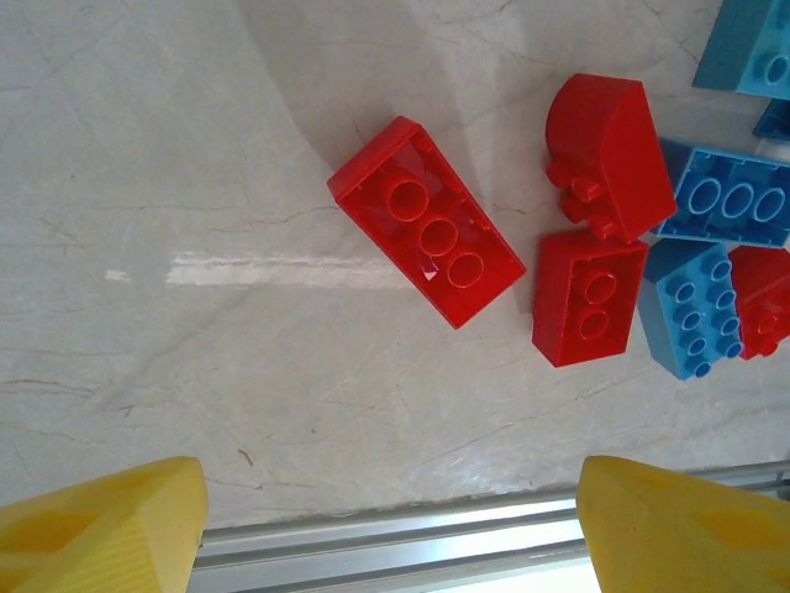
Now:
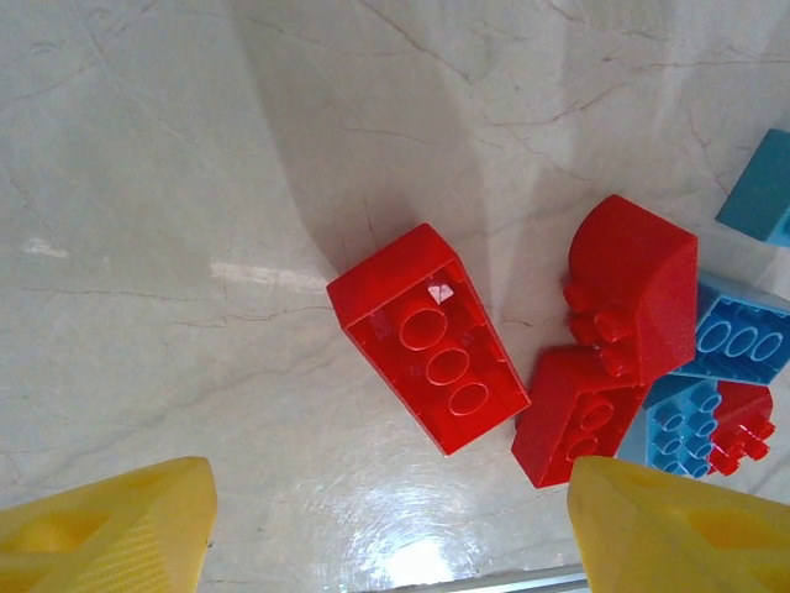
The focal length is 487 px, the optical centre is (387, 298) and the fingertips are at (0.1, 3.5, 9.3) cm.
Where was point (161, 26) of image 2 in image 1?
out of view
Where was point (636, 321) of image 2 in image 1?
[603, 175]
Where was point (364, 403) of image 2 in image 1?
[383, 295]
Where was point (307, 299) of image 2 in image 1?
[316, 200]
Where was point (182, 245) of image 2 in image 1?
[207, 160]
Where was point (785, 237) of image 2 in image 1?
[757, 83]
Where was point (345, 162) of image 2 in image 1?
[325, 73]
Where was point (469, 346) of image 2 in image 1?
[457, 220]
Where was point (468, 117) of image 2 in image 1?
[422, 19]
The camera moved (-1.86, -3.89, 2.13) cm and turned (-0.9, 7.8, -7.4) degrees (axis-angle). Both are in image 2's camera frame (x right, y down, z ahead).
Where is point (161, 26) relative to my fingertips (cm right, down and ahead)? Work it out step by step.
In image 1: out of view, so can't triangulate
Depth ≈ 9.1 cm
Right of the camera = (x − centre x) × depth ÷ focal length = (161 − 387) × 9.1 ÷ 487 = -4.2 cm
Down from the camera = (y − centre y) × depth ÷ focal length = (26 − 298) × 9.1 ÷ 487 = -5.1 cm
Offset = (right, down, depth) − fingertips = (-4.2, -5.1, 9.1) − (0.1, 3.5, 9.3) = (-4.3, -8.6, -0.2) cm
Between the fingers? no
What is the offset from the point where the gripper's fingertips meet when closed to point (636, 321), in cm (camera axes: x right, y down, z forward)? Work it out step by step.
In image 1: (603, 175)
Lens distortion: small
Without the rotation = (603, 175) rotated by (0.9, -7.8, 7.4) degrees = (542, 197)
Parallax in y = 197 − 321 = -124 px
Pixels from centre = 197 − 298 = -101 px
Depth = (focal length × move down − pixels from centre × move ahead) ÷ parallax = (487 × (-3.89) − (-101) × 2.13) ÷ (-124) = (-1894.43 − (-215.13)) ÷ (-124) = -1679.3 ÷ (-124) = 13.5 cm
Right of the camera = (x − centre x) × depth ÷ focal length = (636 − 387) × 13.5 ÷ 487 = 6.9 cm
Down from the camera = (y − centre y) × depth ÷ focal length = (321 − 298) × 13.5 ÷ 487 = 0.6 cm
Offset = (right, down, depth) − fingertips = (6.9, 0.6, 13.5) − (0.1, 3.5, 9.3) = (6.8, -2.9, 4.2) cm
Between the fingers? no
